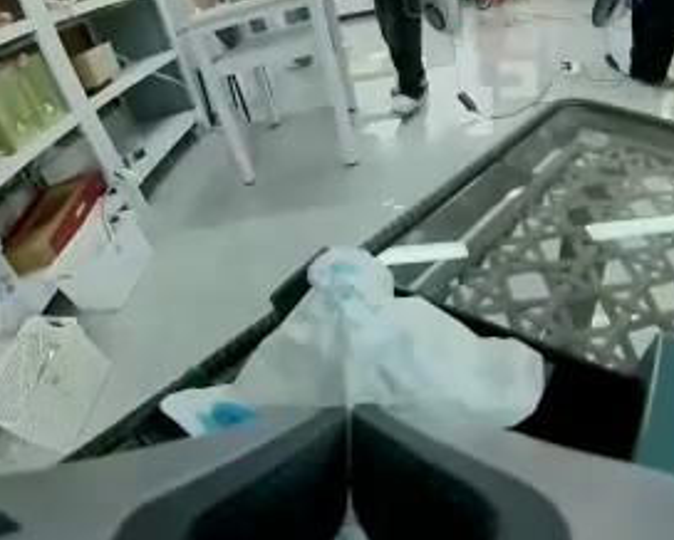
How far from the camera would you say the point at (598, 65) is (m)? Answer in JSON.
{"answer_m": 1.95}
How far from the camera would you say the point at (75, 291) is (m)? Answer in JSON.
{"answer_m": 1.22}
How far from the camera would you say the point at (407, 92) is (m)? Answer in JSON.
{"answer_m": 1.95}
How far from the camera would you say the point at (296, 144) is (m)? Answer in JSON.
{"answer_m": 1.94}
